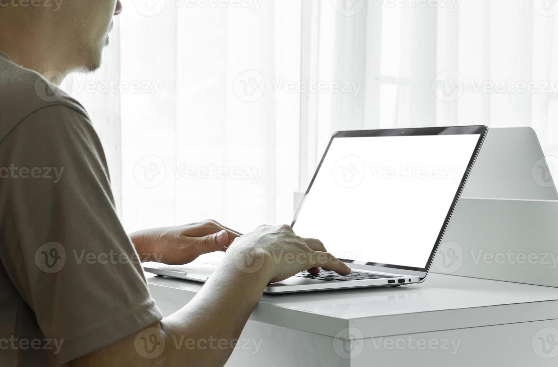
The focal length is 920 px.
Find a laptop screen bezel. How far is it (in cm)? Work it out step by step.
Pixel: (408, 133)
Edge pixels: (296, 231), (486, 130)
Span in the image = √((486 - 296)² + (231 - 130)²) = 215 px
True span ≈ 27.1 cm
Distance from the camera = focal length · true span / span in the image = 920 · 27.1 / 215 = 116.0 cm
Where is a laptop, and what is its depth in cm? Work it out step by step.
Pixel: (375, 207)
Edge pixels: (149, 271), (486, 131)
Span in the image = √((486 - 149)² + (271 - 131)²) = 365 px
True span ≈ 45.9 cm
Distance from the camera = focal length · true span / span in the image = 920 · 45.9 / 365 = 115.7 cm
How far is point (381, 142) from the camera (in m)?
1.228
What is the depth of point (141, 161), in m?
1.656
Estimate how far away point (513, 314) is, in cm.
96.7
